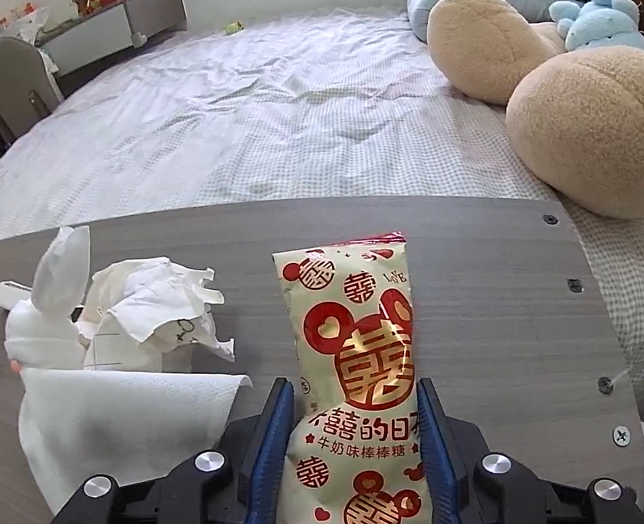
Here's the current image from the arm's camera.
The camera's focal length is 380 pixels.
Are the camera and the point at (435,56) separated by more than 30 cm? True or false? True
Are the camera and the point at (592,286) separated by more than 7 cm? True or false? True
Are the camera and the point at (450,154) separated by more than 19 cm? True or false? True
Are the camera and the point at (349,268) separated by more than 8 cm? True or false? True
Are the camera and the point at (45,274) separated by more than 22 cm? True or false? False
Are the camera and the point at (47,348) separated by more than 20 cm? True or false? False
